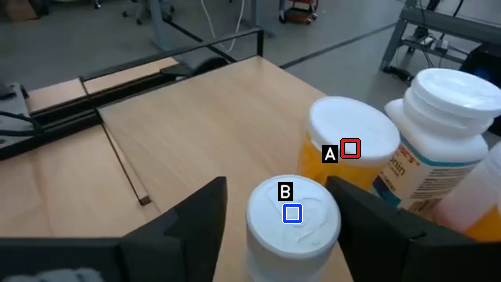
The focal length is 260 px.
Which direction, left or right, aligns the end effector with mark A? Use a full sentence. For alignment with mark A, the direction of travel is right.
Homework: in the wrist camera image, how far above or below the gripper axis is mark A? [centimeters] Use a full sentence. From the hand camera's perspective, mark A is offset from the gripper centerline by 1.2 cm up.
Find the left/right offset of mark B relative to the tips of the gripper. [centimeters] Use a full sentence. The side-to-side move that centers the gripper on mark B is 0.3 cm to the right.
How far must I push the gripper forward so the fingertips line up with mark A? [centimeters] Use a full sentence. The fingertips would draw level with mark A after a forward move of 1.1 cm.
